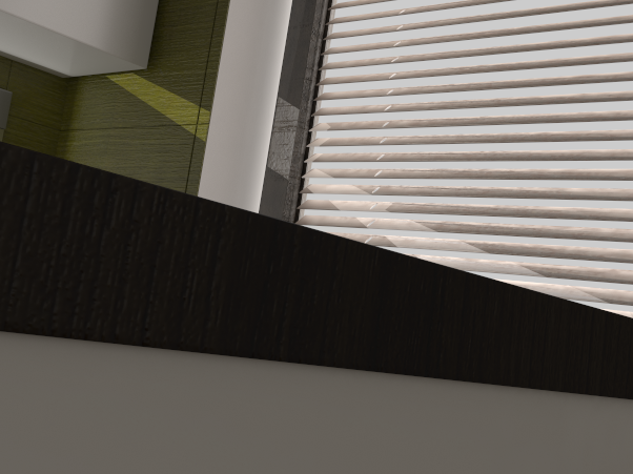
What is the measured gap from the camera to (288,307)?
0.36 meters

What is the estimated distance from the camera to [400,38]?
1077 centimetres

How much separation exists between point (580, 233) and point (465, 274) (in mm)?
1222

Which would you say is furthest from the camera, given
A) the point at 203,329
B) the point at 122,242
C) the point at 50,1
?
the point at 50,1

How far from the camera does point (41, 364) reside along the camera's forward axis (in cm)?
29

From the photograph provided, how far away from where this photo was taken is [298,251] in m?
0.36

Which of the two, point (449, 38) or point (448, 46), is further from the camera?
point (448, 46)

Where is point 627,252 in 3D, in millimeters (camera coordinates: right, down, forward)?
(523, 27, 1560)

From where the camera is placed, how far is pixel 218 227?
330 millimetres

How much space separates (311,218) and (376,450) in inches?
64.3

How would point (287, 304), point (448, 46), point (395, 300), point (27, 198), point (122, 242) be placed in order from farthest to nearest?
point (448, 46), point (395, 300), point (287, 304), point (122, 242), point (27, 198)

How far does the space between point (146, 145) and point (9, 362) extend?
6.21ft

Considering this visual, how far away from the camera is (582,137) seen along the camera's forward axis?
1.64m

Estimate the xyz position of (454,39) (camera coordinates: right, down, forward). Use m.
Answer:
(0.28, -0.39, 1.85)

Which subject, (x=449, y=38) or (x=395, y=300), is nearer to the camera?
(x=395, y=300)

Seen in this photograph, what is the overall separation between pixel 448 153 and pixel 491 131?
9.28 m

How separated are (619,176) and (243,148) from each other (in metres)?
0.85

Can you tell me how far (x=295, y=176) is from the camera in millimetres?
2048

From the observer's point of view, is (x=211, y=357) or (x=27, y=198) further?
(x=211, y=357)

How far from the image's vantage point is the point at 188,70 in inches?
81.8

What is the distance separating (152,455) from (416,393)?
0.16 metres

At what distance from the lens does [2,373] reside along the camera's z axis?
28 cm

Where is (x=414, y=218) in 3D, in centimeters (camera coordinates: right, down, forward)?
(112, -22, 1064)
